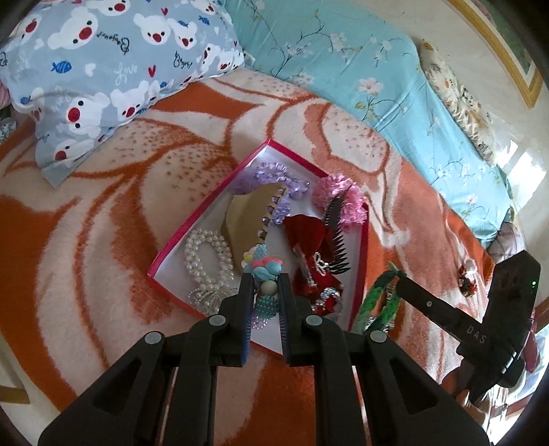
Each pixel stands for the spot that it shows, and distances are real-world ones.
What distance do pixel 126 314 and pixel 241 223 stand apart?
14.1 cm

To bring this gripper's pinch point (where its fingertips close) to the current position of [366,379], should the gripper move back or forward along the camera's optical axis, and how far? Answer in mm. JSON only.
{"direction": "back", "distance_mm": 78}

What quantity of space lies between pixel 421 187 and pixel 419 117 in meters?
0.209

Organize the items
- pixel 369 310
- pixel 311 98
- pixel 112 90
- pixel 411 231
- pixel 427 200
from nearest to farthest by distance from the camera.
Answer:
pixel 369 310 → pixel 112 90 → pixel 411 231 → pixel 311 98 → pixel 427 200

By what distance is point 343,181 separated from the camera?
0.317 meters

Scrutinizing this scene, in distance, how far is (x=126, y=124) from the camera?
0.266 meters

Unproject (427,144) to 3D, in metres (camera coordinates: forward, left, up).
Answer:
(0.459, -0.489, 0.239)

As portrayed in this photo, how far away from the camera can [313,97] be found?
0.460m

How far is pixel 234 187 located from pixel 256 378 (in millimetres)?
218

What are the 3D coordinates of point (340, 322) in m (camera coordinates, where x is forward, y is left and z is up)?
(0.216, -0.089, -0.114)

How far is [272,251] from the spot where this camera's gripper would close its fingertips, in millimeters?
114

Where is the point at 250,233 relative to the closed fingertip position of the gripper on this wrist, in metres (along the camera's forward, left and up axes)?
(0.079, 0.013, 0.026)

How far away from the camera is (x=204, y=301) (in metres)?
0.176

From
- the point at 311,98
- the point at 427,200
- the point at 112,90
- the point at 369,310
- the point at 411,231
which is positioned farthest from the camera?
the point at 427,200

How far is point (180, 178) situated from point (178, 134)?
0.098 m

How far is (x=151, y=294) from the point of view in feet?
0.535

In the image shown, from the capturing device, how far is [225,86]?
41.8 centimetres

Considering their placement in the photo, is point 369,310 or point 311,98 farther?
point 311,98

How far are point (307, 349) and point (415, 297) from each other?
5.79 inches

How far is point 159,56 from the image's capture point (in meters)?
0.219

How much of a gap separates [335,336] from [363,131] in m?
0.540

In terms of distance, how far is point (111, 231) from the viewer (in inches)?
7.00

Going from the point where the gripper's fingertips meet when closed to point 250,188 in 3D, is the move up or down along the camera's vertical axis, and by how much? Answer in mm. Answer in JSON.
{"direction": "up", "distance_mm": 78}

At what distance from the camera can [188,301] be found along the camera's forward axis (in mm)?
170

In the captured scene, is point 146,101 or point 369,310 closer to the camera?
point 369,310

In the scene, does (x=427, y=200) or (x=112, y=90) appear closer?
(x=112, y=90)

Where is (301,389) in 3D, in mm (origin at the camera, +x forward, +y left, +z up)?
(164, -38, -166)
